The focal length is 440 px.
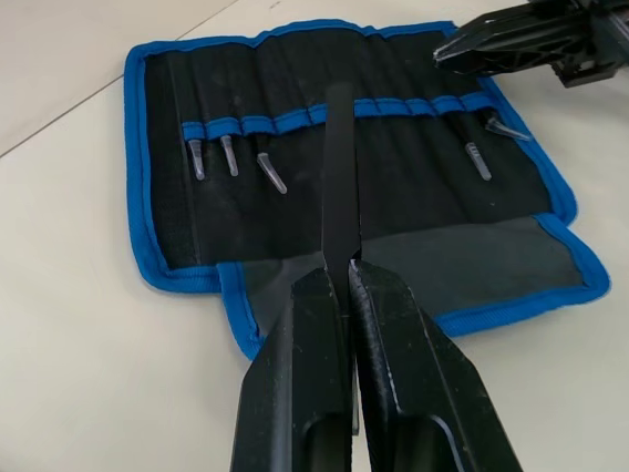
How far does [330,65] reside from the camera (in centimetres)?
27.1

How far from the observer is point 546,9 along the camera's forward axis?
248 millimetres

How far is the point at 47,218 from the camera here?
0.191m

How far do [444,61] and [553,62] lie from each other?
67 mm

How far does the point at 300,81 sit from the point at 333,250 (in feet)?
0.599

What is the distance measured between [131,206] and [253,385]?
0.155m

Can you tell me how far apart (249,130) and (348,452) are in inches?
7.69

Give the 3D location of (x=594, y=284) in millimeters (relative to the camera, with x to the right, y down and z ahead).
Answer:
(123, 21, 194)

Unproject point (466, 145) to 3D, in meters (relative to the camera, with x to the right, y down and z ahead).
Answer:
(0.088, -0.052, 0.254)

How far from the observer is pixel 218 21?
0.979ft

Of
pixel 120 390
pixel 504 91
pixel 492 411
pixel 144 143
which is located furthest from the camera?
pixel 504 91

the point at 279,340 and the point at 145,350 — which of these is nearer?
the point at 279,340

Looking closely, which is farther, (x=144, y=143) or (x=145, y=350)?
(x=144, y=143)

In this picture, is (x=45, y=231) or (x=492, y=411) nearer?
(x=492, y=411)

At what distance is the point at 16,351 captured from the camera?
0.515 feet

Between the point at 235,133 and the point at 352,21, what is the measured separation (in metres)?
0.156

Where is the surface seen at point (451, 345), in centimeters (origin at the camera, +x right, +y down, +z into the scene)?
(2.2, 1.7, 6.9)

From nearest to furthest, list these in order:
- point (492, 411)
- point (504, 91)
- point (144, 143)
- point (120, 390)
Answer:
point (492, 411) → point (120, 390) → point (144, 143) → point (504, 91)

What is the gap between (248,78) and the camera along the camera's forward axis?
0.256 m

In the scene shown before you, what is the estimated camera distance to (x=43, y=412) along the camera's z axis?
0.147 metres

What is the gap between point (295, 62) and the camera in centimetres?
26.9

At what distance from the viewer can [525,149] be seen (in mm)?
258

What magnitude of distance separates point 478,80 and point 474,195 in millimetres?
94
